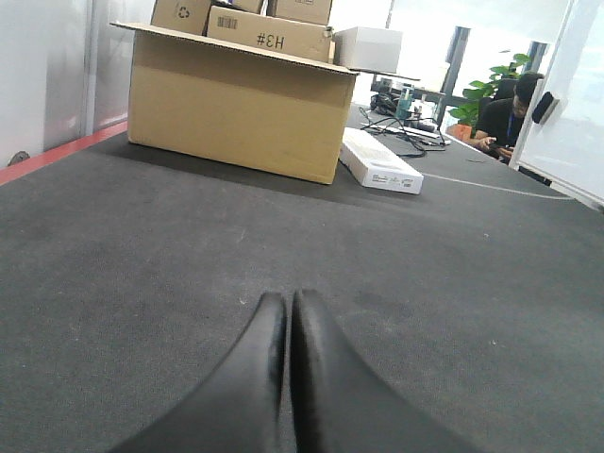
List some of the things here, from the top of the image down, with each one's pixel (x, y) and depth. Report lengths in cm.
large brown cardboard box: [313, 41], 94.1 cm
white box: [357, 48], 85.3 cm
large brown cardboard box: [236, 104], 95.7 cm
black whiteboard eraser: [544, 109], 165.2 cm
black cable: [417, 142], 192.0 cm
whiteboard: [567, 149], 151.6 cm
white box: [372, 163], 109.2 cm

